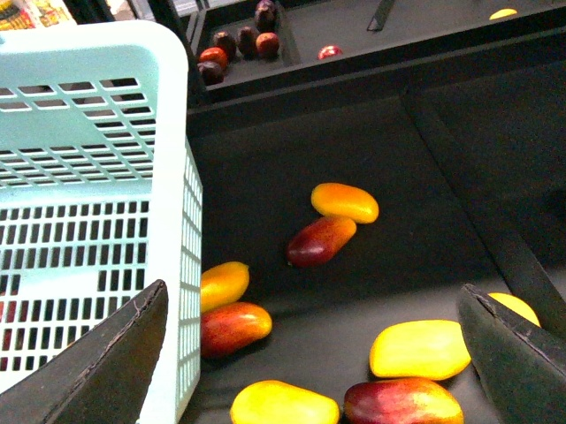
What is the distance that the fingertips are from the basket at column 89, row 62? A rough figure will do. Tell me briefly.

Close to 22 centimeters.

